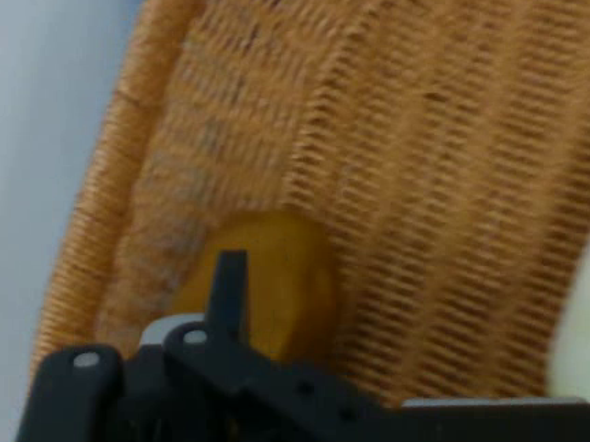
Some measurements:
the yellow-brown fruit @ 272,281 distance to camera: 29.1 cm
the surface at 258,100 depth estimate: 34.2 cm
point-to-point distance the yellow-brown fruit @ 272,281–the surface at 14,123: 20.2 cm
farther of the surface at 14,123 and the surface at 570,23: the surface at 14,123
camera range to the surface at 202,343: 13.5 cm
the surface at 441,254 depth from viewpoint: 31.9 cm
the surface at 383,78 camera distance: 33.8 cm
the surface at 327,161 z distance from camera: 34.2 cm
